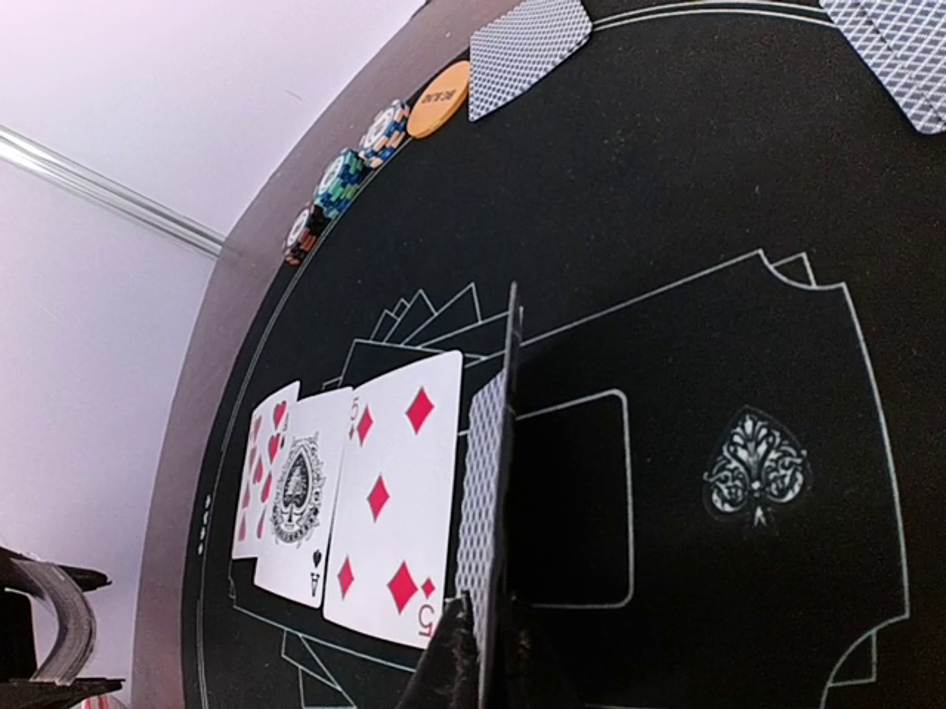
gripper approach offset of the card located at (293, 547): 69 mm.
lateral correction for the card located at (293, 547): Left.
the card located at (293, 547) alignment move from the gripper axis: Left: 76 mm, down: 56 mm.
